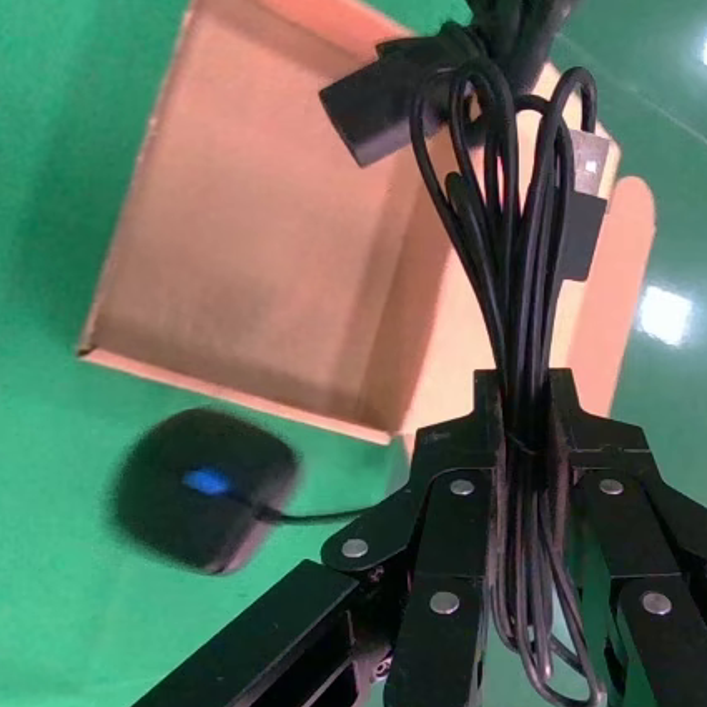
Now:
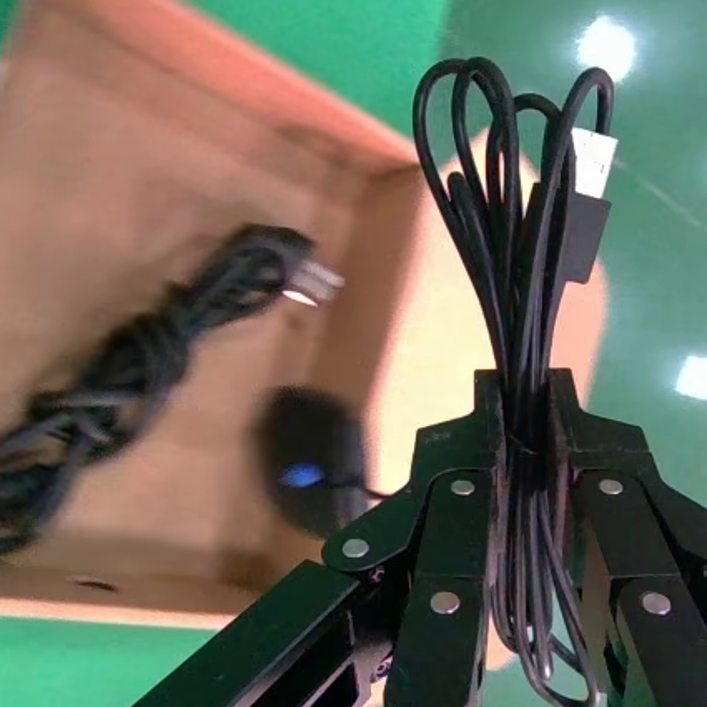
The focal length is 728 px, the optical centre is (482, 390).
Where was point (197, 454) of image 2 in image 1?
[330, 310]
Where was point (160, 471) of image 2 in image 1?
[304, 319]
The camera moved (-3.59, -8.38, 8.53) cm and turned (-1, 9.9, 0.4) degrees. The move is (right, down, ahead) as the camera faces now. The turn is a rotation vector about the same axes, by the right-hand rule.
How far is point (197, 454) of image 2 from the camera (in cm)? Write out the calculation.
Match in image 1: (330, 310)
Lens distortion: small
With the camera's turn undone = (330, 310) rotated by (1, -9.9, -0.4) degrees = (191, 294)
Parallax in y = 294 − 454 = -160 px
Pixels from centre = 294 − 390 = -96 px
Depth = (focal length × move down − pixels from centre × move ahead) / parallax = (728 × (-8.38) − (-96) × 8.53) / (-160) = (-6100.64 − (-818.88)) / (-160) = -5281.76 / (-160) = 33.0 cm
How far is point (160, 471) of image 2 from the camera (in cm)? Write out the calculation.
Match in image 1: (304, 319)
Lens distortion: small
With the camera's turn undone = (304, 319) rotated by (1, -9.9, -0.4) degrees = (162, 303)
Parallax in y = 303 − 471 = -168 px
Pixels from centre = 303 − 390 = -87 px
Depth = (focal length × move down − pixels from centre × move ahead) / parallax = (728 × (-8.38) − (-87) × 8.53) / (-168) = (-6100.64 − (-742.11)) / (-168) = -5358.53 / (-168) = 31.9 cm
